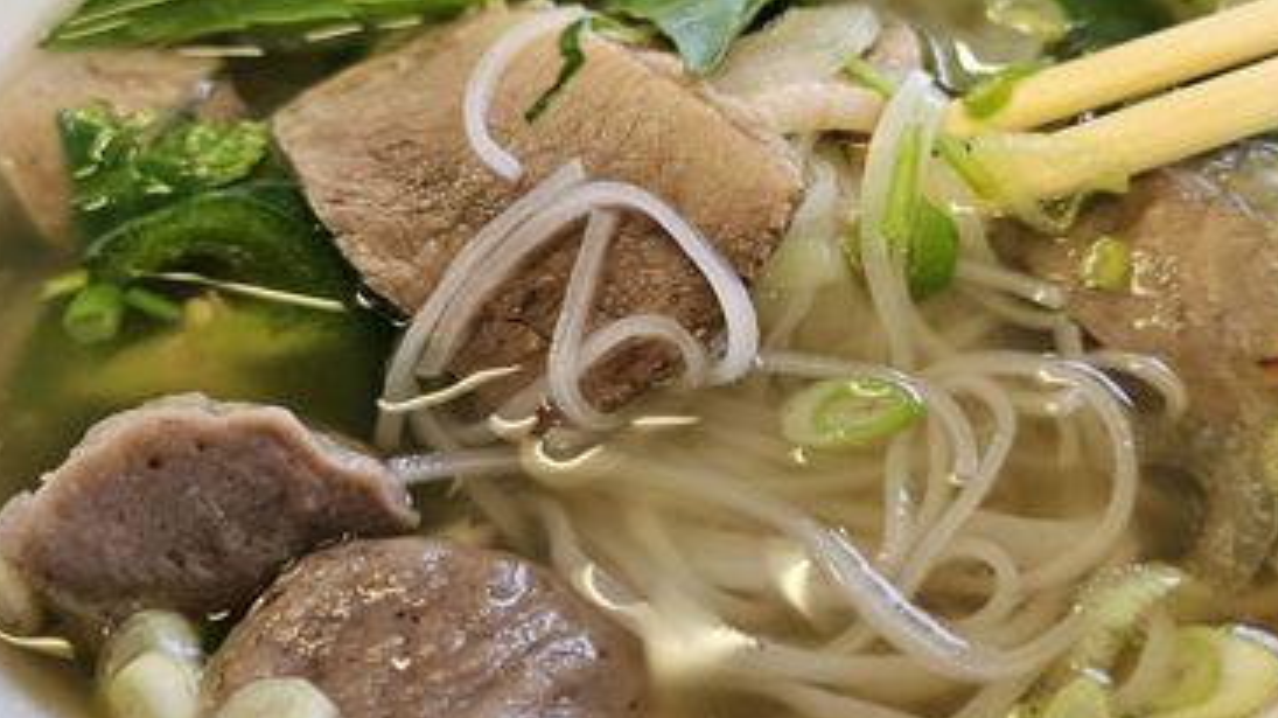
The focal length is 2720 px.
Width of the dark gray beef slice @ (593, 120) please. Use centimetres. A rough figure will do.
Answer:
Approximately 3 cm.
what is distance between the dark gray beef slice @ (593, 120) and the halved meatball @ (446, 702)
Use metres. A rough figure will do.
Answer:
Approximately 0.06 m.
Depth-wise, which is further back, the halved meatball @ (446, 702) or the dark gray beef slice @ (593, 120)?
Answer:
It would be the dark gray beef slice.
